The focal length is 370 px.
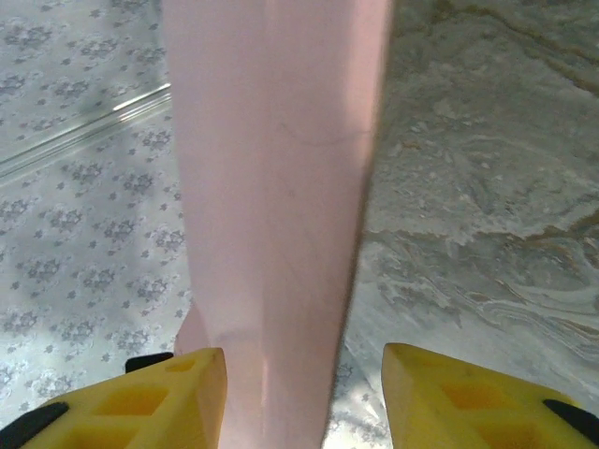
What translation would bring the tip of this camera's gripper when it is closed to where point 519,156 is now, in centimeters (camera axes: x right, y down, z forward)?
(7.1, -5.8, 2.6)

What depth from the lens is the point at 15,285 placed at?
1.902ft

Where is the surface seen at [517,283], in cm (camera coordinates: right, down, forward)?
(9.1, 2.5, 15.3)

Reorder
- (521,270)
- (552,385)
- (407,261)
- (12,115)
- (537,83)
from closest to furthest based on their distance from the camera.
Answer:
(537,83) < (521,270) < (552,385) < (407,261) < (12,115)

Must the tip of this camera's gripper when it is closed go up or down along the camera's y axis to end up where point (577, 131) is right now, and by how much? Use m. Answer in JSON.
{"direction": "up", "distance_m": 0.061}

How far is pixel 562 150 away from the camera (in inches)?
4.16

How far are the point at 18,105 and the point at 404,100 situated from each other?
594mm

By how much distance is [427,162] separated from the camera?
0.165 meters

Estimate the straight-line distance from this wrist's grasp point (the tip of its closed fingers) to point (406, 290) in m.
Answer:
0.184

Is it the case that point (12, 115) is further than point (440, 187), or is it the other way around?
point (12, 115)

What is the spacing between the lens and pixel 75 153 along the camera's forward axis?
0.631 meters

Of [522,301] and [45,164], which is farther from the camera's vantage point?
[45,164]

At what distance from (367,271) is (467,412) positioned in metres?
0.256

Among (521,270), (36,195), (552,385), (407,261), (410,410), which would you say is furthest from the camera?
(36,195)

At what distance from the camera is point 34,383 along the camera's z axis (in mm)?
559

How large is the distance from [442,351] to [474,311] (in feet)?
0.268

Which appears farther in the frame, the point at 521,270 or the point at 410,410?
the point at 521,270

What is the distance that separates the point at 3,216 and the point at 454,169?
2.327 ft

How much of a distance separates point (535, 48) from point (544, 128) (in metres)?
0.023

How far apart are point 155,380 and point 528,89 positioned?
0.403 feet

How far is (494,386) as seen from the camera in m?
0.069

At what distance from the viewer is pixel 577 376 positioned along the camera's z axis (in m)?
0.151

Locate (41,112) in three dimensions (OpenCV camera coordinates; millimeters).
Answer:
(-400, -174, 559)

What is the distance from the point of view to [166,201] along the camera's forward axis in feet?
2.100

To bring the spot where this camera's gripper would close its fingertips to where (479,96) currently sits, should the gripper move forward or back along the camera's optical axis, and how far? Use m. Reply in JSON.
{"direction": "forward", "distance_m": 0.028}

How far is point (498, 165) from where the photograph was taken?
5.09 inches

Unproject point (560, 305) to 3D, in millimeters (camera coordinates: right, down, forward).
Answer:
(99, 31, 139)
